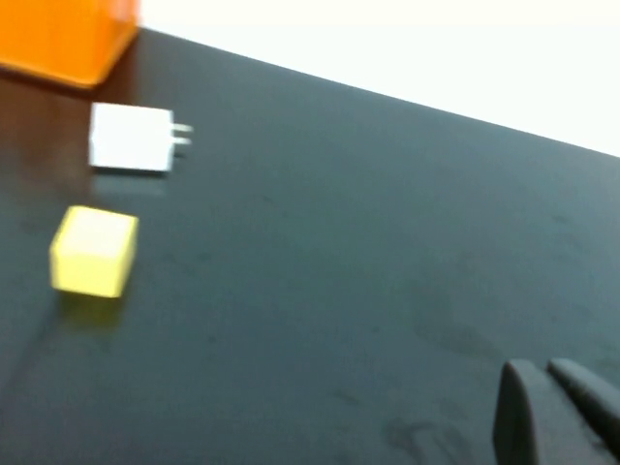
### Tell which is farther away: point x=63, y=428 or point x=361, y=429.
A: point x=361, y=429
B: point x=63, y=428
A

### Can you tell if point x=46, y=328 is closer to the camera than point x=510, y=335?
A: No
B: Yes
B

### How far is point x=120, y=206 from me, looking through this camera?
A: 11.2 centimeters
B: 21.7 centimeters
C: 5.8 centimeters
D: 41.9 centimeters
D

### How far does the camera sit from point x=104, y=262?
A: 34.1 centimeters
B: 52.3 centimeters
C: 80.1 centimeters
A

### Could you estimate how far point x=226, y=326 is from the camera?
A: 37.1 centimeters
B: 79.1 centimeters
A

